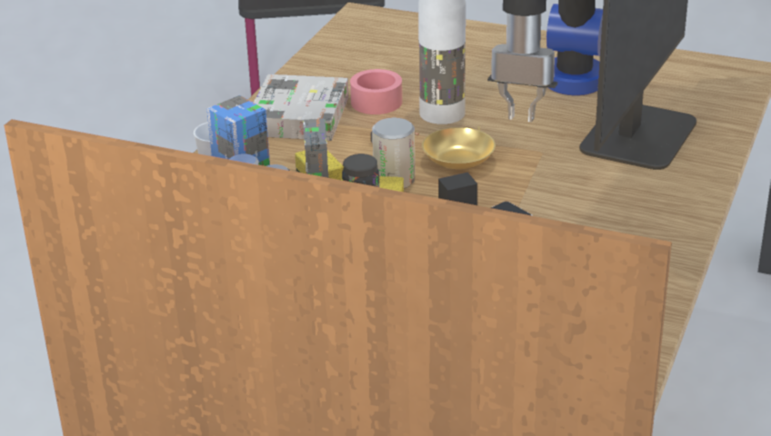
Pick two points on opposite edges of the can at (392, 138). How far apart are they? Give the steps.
True size ~ 10.2 cm
Edge pixels: (392, 118), (394, 176)
Size in pixels = sqrt((394 - 392)**2 + (176 - 118)**2) = 58 px
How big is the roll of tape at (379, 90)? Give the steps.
True size ~ 9.7 cm
Edge pixels: (351, 92), (401, 90)
Size in pixels = sqrt((401 - 351)**2 + (92 - 90)**2) = 50 px
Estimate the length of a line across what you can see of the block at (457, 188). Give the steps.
True size ~ 6.6 cm
Edge pixels: (438, 188), (477, 188)
Size in pixels = 477 - 438 = 39 px
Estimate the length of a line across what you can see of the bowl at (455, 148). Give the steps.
True size ~ 13.2 cm
Edge pixels: (422, 148), (495, 148)
Size in pixels = 495 - 422 = 73 px
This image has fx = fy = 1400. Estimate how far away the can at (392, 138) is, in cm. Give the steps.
Distance from the camera = focal length * true size / size in pixels = 1400 * 10.2 / 58 = 246.2 cm
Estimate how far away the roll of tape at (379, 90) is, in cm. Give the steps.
Distance from the camera = focal length * true size / size in pixels = 1400 * 9.7 / 50 = 271.6 cm
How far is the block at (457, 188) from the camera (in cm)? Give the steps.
Distance from the camera = focal length * true size / size in pixels = 1400 * 6.6 / 39 = 236.9 cm
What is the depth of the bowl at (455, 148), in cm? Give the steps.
Distance from the camera = focal length * true size / size in pixels = 1400 * 13.2 / 73 = 253.2 cm
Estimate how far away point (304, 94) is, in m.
2.71
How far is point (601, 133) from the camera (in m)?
2.37
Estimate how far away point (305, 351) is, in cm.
206.6
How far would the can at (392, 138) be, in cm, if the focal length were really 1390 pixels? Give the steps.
Distance from the camera = focal length * true size / size in pixels = 1390 * 10.2 / 58 = 244.4 cm
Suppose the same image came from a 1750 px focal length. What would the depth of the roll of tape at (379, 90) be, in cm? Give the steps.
Distance from the camera = focal length * true size / size in pixels = 1750 * 9.7 / 50 = 339.5 cm
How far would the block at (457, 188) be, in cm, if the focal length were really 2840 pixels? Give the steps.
Distance from the camera = focal length * true size / size in pixels = 2840 * 6.6 / 39 = 480.6 cm
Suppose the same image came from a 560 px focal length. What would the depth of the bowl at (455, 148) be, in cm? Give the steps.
Distance from the camera = focal length * true size / size in pixels = 560 * 13.2 / 73 = 101.3 cm
